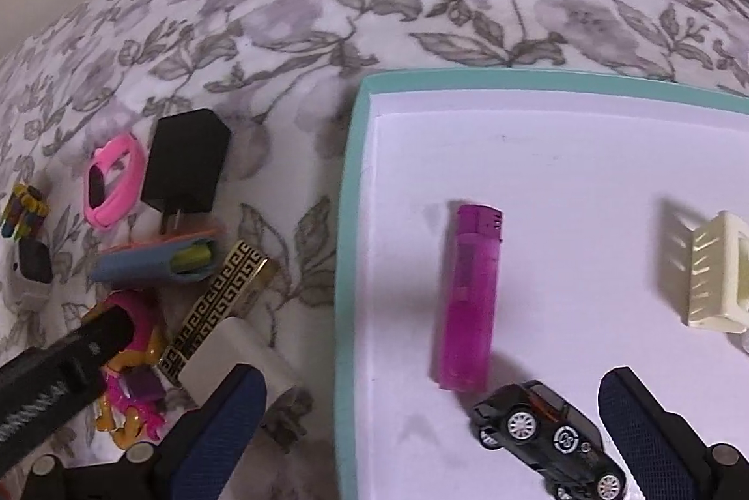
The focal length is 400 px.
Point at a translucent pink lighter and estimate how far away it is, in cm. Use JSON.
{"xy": [477, 236], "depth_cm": 17.3}
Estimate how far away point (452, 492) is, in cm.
15.0
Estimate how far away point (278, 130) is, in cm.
21.1
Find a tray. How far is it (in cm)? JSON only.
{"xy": [600, 171], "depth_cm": 19.1}
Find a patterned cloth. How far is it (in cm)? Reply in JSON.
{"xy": [267, 33], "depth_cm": 23.3}
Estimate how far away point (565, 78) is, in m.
0.181
